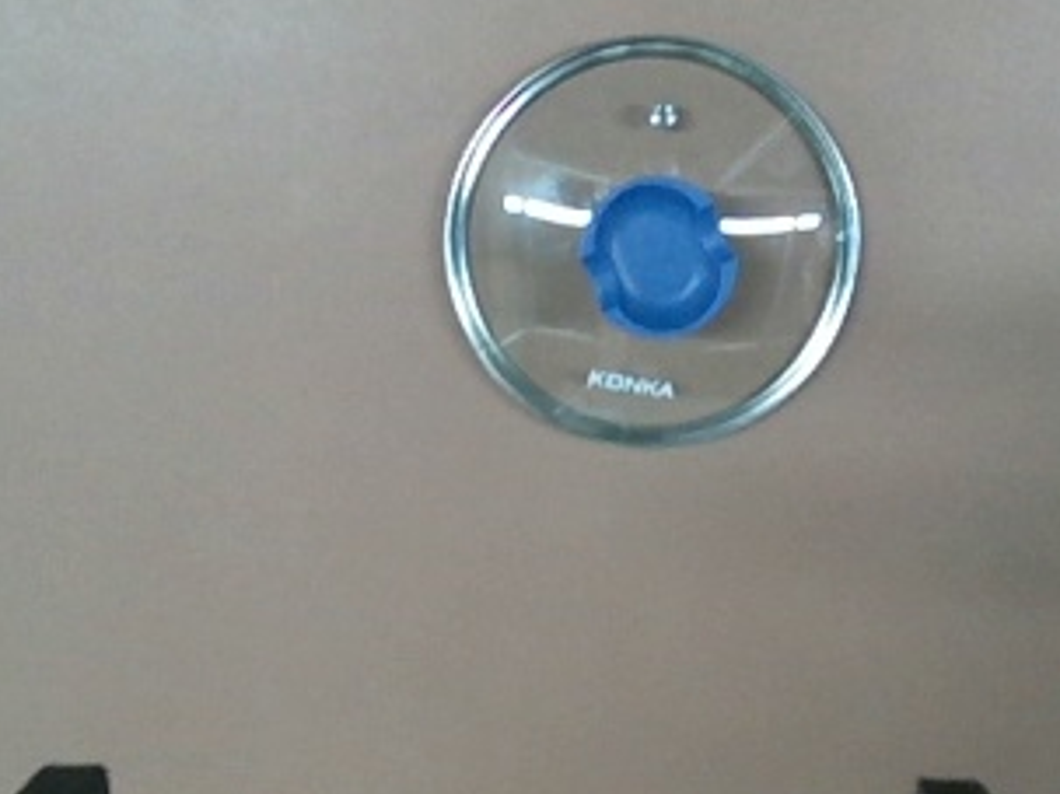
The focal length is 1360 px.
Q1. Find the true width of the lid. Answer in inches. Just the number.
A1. 6.8

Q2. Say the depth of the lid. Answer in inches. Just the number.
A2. 20.3

